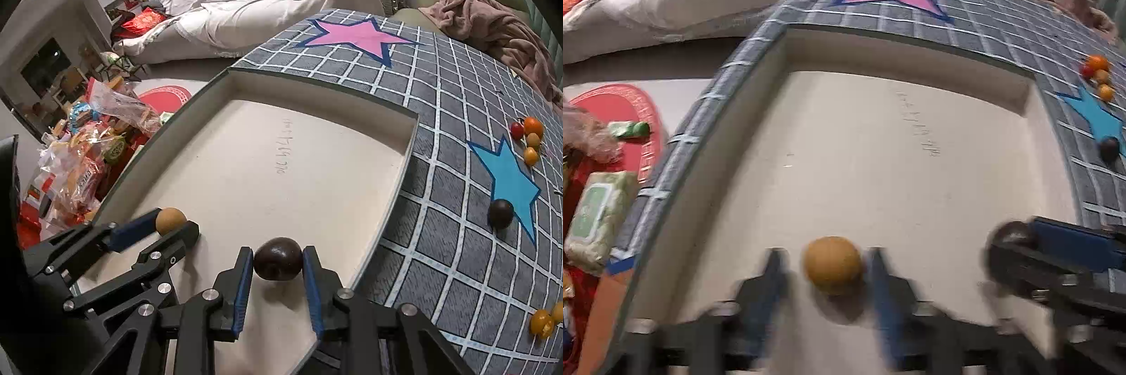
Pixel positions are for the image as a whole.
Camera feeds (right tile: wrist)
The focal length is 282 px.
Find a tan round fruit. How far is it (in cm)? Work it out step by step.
Pixel: (834, 265)
Opposite edges: (804, 272), (861, 258)
Apparent size = √((861 − 804)² + (272 − 258)²) = 59 px
True size ≈ 2.4 cm
Depth = focal length × true size ÷ apparent size = 282 × 2.4 ÷ 59 = 11.5 cm
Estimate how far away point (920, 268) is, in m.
0.127
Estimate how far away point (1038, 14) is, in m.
0.336
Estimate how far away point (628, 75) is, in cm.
119.3
